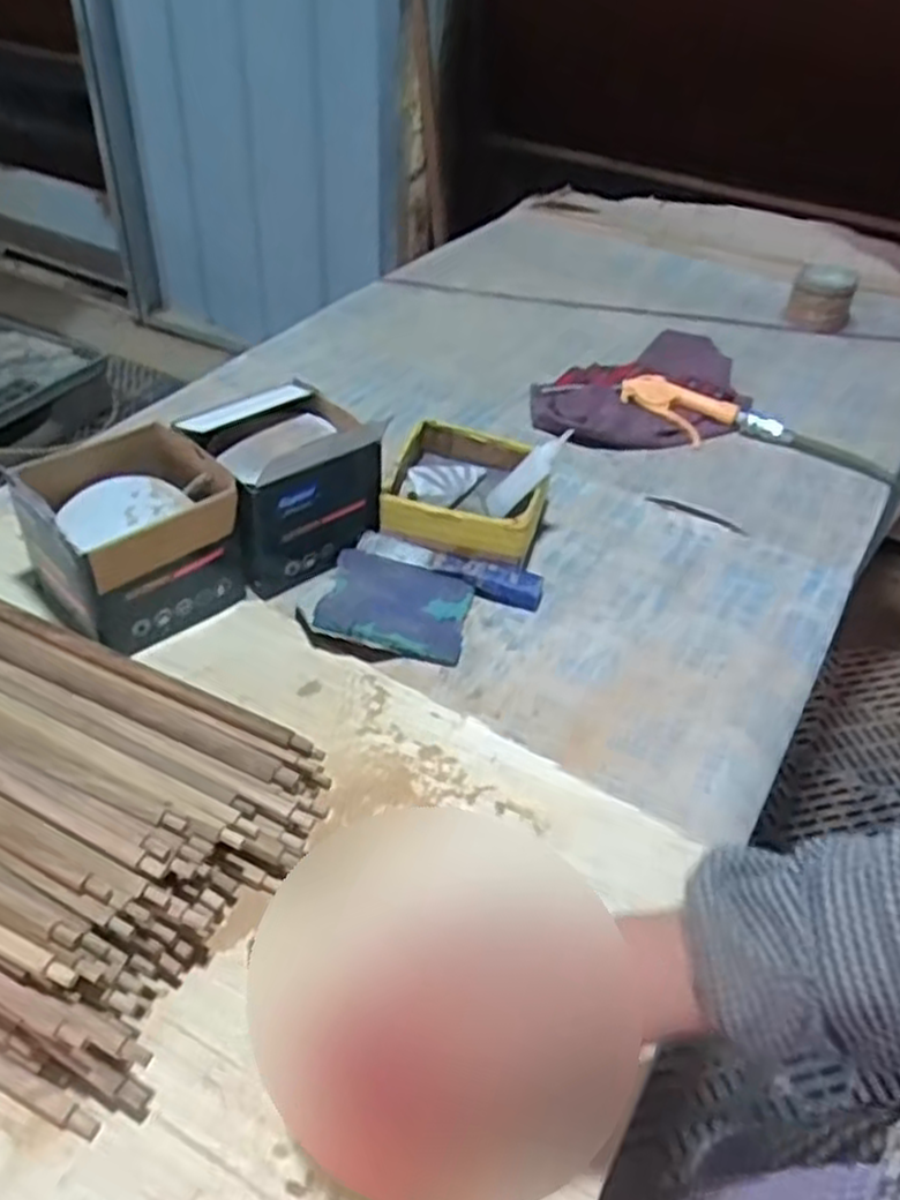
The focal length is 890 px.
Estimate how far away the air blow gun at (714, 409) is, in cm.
101.7
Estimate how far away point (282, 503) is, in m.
0.735
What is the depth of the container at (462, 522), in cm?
84.5
